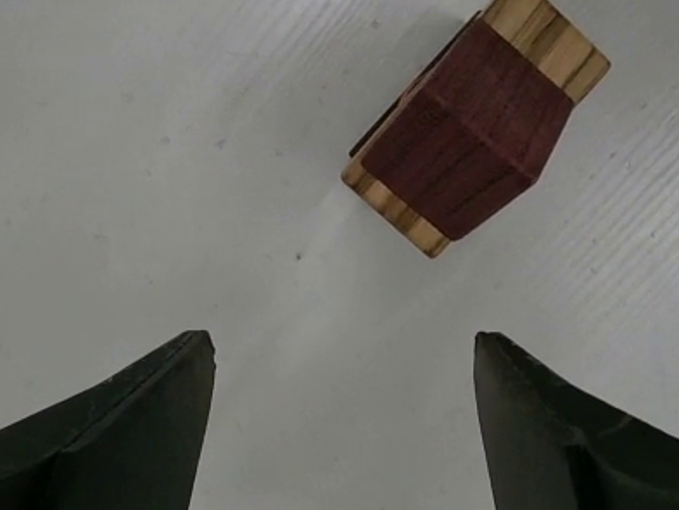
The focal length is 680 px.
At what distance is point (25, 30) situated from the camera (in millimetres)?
236

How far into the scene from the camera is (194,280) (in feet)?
0.822

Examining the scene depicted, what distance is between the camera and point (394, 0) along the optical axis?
0.228 metres

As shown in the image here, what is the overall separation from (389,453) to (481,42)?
6.73 inches

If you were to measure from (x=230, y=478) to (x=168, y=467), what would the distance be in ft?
0.500

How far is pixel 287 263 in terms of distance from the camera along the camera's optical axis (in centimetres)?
24.8

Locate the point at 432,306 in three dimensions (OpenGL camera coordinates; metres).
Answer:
(0.035, -0.019, -0.248)

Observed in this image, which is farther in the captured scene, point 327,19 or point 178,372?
point 327,19

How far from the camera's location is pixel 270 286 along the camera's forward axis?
250mm

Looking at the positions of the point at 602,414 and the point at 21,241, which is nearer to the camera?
the point at 602,414

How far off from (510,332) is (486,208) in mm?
118

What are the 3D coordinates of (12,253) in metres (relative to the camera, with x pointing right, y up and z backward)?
(-0.120, 0.000, -0.251)

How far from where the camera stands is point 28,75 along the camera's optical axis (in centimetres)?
23.9

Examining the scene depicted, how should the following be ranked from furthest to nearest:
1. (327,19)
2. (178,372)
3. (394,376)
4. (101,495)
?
(394,376) → (327,19) → (178,372) → (101,495)

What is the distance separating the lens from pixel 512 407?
111 mm

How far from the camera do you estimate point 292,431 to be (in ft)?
0.855

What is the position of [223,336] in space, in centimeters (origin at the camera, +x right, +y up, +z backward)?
(-4.3, -3.1, -25.4)

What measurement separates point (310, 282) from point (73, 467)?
16.7 centimetres

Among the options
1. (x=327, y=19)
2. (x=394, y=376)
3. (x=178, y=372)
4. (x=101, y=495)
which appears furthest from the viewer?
(x=394, y=376)

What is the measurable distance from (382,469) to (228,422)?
0.205 feet

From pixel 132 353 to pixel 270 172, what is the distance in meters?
0.087

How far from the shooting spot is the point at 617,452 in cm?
7.9

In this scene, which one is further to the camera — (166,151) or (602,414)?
(166,151)
